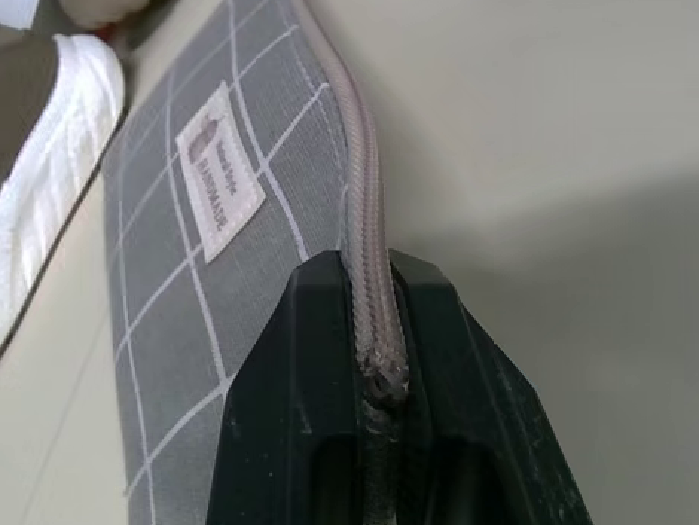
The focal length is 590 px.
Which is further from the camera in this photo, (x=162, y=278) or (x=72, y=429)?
(x=72, y=429)

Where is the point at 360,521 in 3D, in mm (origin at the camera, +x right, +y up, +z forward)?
(1, -28, 65)

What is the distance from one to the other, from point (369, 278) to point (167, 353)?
89 millimetres

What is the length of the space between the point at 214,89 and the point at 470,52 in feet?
0.272

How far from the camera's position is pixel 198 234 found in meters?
0.155

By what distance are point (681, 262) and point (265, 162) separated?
0.293 feet

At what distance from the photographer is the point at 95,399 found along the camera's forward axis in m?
0.220

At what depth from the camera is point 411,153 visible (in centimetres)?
14.1

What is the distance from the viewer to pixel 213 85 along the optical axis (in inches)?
7.21

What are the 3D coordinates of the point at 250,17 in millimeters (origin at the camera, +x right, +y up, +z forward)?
(-32, 80, 184)

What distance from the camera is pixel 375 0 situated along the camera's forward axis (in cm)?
18.1

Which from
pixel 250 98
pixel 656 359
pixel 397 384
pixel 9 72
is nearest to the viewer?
pixel 397 384

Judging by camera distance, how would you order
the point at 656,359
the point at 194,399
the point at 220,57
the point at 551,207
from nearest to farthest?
the point at 656,359
the point at 551,207
the point at 194,399
the point at 220,57

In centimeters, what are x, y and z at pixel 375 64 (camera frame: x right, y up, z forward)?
(0.7, 5.7, 16.7)

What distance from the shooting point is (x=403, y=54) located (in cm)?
16.0

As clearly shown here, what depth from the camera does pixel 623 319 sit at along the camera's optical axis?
9.6cm

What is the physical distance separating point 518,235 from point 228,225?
0.070 m

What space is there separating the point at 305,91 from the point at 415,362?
91mm

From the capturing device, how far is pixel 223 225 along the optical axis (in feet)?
0.481

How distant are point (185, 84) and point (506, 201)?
135mm

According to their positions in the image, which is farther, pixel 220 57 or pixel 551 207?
pixel 220 57

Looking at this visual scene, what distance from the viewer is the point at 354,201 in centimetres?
9.6

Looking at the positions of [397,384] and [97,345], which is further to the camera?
[97,345]
